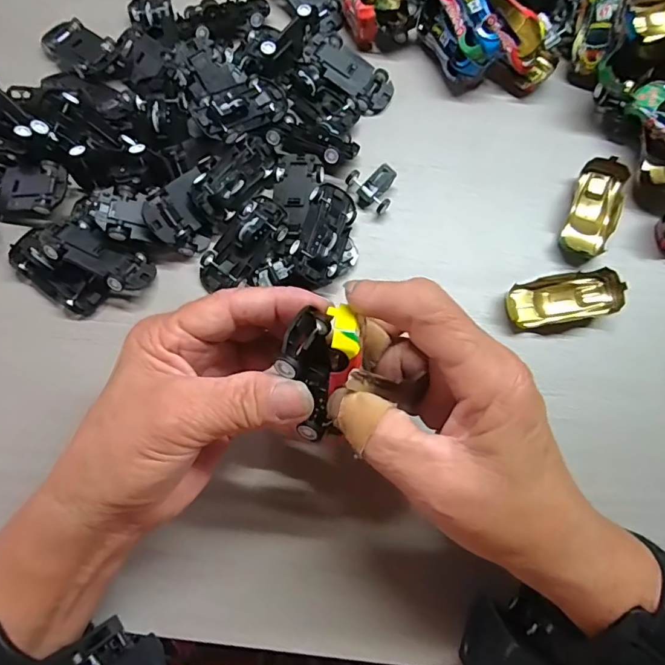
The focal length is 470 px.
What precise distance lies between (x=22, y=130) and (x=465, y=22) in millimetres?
280

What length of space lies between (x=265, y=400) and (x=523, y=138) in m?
0.26

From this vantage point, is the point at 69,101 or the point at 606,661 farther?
the point at 69,101

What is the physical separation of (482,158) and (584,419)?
0.584 feet

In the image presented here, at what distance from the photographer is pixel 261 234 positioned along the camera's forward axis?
27.5cm

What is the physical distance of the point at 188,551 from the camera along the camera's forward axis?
0.829 ft

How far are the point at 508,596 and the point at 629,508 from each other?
104 millimetres

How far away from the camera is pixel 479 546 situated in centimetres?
17.2

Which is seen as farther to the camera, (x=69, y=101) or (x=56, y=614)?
(x=69, y=101)

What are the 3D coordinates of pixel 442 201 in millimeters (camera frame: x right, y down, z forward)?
(72, -86, 307)

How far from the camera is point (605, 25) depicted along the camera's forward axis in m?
0.31

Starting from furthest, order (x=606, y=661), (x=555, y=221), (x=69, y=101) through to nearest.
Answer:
(x=555, y=221)
(x=69, y=101)
(x=606, y=661)

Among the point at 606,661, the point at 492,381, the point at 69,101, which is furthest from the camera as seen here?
the point at 69,101

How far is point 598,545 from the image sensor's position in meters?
0.18

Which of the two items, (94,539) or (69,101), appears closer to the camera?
(94,539)

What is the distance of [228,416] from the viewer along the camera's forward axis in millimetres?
178

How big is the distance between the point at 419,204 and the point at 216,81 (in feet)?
0.49

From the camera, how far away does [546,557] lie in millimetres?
171

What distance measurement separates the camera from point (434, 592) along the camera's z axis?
0.820 ft

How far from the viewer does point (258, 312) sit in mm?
194

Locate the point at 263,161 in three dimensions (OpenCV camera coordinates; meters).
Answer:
(-0.044, -0.109, 0.296)

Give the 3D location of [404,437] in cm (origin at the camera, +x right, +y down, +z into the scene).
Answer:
(2.6, 3.8, 17.1)
